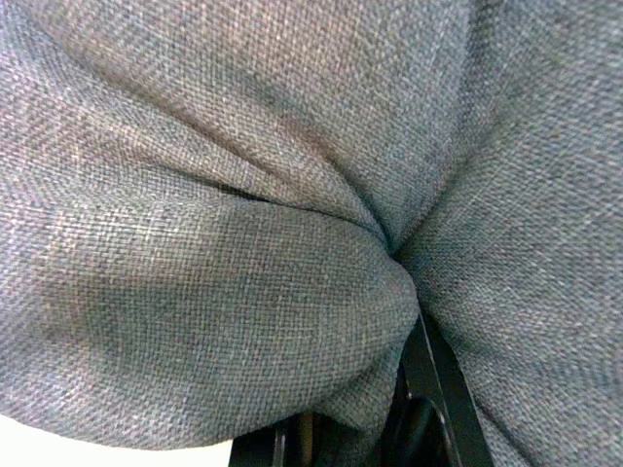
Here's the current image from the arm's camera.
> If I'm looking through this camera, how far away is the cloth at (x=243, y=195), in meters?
0.063 m.
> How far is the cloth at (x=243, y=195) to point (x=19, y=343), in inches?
1.5 in.
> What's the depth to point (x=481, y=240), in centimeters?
6.9 cm.
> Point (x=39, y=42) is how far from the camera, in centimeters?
6.0 cm.
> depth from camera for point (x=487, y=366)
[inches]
2.8 in.
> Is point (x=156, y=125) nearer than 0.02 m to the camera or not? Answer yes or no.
No.
